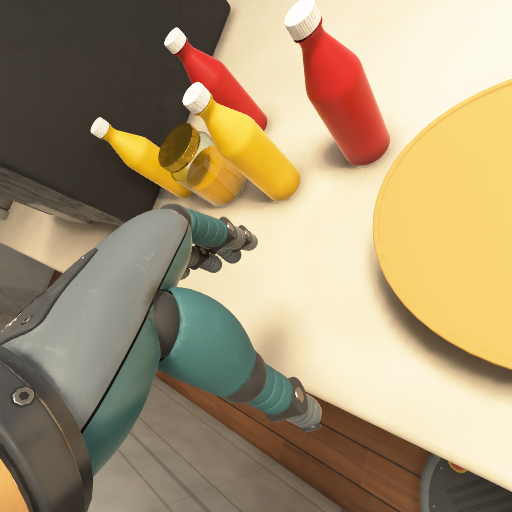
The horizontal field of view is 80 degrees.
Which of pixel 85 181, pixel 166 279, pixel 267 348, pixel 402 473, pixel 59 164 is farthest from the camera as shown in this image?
pixel 402 473

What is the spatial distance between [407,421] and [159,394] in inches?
62.50

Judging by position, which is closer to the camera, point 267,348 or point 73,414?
point 73,414

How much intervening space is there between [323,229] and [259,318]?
6.57 inches

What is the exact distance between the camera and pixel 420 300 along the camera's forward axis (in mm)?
268

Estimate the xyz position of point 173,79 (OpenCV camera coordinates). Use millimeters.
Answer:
(-202, -432, 742)

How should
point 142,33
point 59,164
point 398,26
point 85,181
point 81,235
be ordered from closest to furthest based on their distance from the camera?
point 398,26
point 59,164
point 85,181
point 142,33
point 81,235

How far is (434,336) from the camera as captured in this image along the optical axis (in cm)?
32.9

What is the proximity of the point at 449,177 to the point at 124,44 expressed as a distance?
2.281 ft

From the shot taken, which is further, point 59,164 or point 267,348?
point 59,164

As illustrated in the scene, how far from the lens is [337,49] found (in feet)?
1.025

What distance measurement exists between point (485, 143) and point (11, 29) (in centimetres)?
71.5

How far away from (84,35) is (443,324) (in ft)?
2.509

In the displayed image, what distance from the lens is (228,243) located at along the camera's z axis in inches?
7.25

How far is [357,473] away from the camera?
1.121 metres

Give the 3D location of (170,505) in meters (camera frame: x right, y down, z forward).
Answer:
(-0.240, 0.702, 0.853)

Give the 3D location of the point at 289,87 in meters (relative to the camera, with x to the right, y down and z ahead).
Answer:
(0.067, -0.335, 0.603)

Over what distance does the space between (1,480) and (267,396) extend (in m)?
0.094

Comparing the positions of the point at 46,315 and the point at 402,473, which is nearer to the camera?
the point at 46,315

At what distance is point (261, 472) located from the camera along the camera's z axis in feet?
3.877

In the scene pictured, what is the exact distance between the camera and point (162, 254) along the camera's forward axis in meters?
0.107

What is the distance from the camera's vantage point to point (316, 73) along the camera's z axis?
1.063 ft

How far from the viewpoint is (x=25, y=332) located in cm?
7.5
